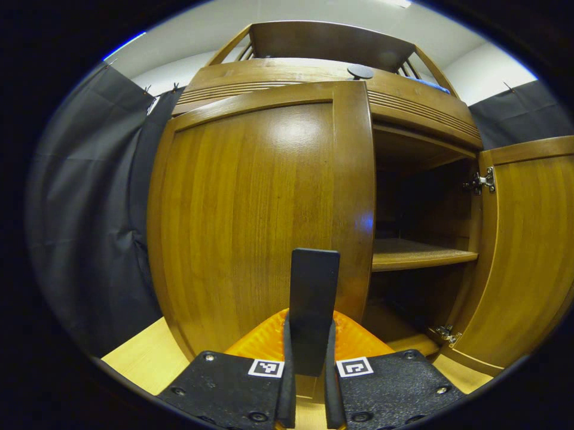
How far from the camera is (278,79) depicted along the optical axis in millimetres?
223

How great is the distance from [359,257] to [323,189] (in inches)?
2.71

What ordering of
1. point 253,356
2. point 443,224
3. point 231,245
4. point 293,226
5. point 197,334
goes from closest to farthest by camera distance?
1. point 253,356
2. point 293,226
3. point 231,245
4. point 197,334
5. point 443,224

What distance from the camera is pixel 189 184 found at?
20.1 centimetres

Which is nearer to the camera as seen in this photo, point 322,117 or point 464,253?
point 322,117

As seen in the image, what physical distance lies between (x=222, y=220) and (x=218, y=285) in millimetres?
82

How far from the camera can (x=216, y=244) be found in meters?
0.188

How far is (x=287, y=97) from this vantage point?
160 millimetres

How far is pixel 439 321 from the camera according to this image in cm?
25.5

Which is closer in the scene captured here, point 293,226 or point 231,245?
point 293,226

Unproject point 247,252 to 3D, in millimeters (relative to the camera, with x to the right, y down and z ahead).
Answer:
(-38, 40, 176)

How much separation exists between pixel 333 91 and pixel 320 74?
0.139m

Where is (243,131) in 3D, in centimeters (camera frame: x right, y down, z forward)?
(-4.7, -9.8, 17.8)

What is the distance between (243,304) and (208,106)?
0.889 ft

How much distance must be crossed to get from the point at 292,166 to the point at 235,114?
104mm

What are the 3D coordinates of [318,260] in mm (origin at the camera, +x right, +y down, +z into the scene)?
(17, 29, 104)

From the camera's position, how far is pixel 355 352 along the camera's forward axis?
7.1 cm

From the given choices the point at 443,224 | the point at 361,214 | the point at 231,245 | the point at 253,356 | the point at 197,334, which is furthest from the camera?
the point at 443,224

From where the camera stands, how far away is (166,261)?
0.713 feet

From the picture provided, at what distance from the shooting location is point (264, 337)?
3.63 inches

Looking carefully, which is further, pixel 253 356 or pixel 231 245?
pixel 231 245

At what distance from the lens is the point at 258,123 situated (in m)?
0.173

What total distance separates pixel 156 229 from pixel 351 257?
24.7cm
